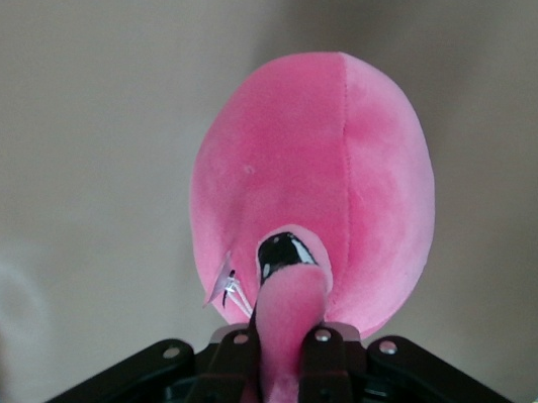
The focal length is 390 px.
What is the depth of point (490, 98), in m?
0.453
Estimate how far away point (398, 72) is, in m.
0.428
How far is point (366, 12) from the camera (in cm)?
38.9
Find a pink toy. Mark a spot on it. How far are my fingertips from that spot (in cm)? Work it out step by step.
Where the fingertips would meet: pixel (291, 304), depth ~ 16.4 cm
Pink toy: pixel (312, 180), depth ~ 16.4 cm
Forward = object depth - fingertip depth = 16.4 - 16.4 = 0.0 cm
Right of the fingertips ~ 0.9 cm
Down from the fingertips ~ -5.2 cm
Total distance = sqrt(forward**2 + right**2 + down**2) = sqrt(0.0**2 + 0.9**2 + (-5.2)**2) = 5.3 cm
